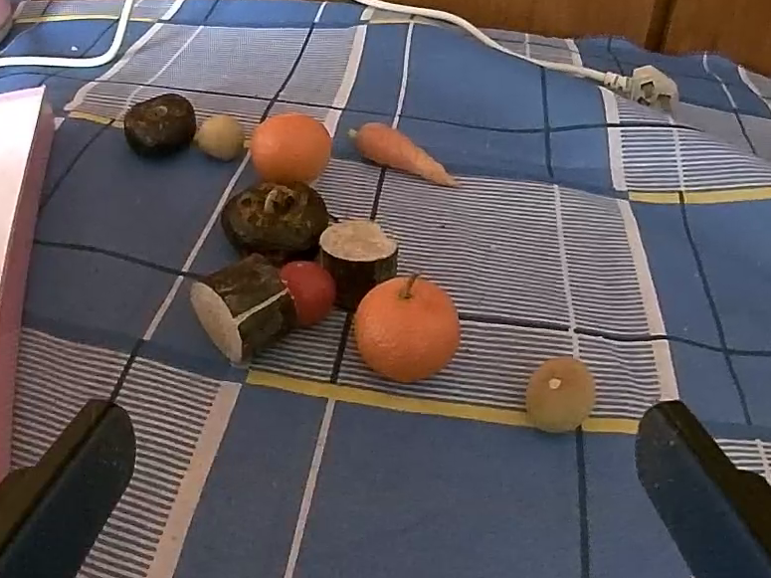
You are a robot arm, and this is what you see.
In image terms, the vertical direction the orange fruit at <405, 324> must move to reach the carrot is up.
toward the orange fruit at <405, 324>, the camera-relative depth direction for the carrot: closer
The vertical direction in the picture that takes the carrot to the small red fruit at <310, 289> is down.
